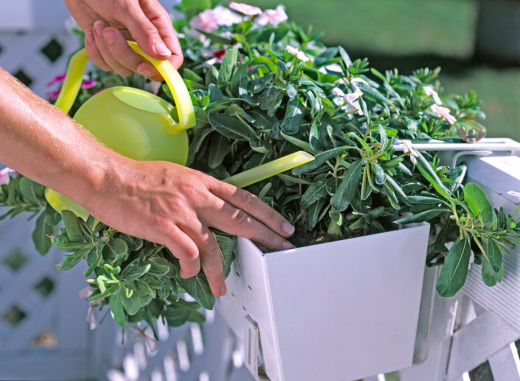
How far does the green watering can seen at <145, 124> lie from the point of view of this shot (centimetres)? No need to be exact.
64 cm.

What does the watering can handle measure across (centimetres)? No need to be exact.
12 cm.

